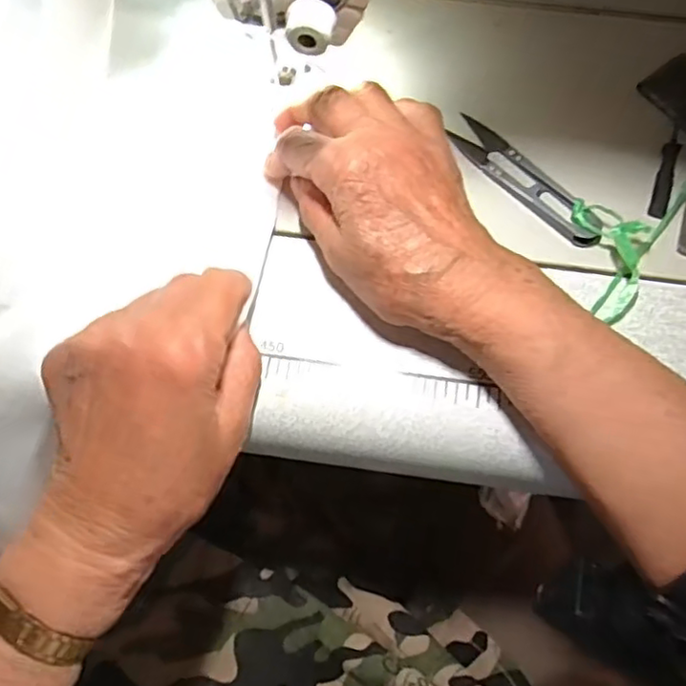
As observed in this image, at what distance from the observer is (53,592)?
237 mm

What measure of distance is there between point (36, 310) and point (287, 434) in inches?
5.33

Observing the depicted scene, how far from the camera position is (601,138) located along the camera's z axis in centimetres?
34.4

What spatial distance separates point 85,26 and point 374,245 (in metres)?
0.169

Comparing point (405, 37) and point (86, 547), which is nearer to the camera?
point (86, 547)

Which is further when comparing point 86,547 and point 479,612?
point 479,612

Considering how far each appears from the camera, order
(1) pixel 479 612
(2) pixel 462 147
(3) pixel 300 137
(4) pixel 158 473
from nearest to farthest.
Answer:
(4) pixel 158 473
(3) pixel 300 137
(2) pixel 462 147
(1) pixel 479 612

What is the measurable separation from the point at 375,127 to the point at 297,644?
0.340m

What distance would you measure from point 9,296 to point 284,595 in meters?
0.270

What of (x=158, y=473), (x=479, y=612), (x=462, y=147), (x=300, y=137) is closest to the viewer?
(x=158, y=473)

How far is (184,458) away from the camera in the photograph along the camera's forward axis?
24.2 cm

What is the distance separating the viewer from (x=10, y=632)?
0.767 ft

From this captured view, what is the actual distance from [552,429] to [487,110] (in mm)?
189

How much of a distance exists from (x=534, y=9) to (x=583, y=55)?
0.045 m

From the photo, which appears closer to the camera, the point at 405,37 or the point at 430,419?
the point at 430,419

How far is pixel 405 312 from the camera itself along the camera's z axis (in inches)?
11.13

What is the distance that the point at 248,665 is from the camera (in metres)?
0.449

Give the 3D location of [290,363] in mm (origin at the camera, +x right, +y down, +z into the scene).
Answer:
(-25, 10, 308)

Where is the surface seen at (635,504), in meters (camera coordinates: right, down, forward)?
(0.114, 0.063, 0.252)

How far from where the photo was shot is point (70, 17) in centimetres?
28.7

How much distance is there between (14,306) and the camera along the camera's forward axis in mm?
308

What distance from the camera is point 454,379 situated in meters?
0.305

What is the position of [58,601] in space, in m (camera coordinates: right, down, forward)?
(-0.102, 0.092, 0.236)
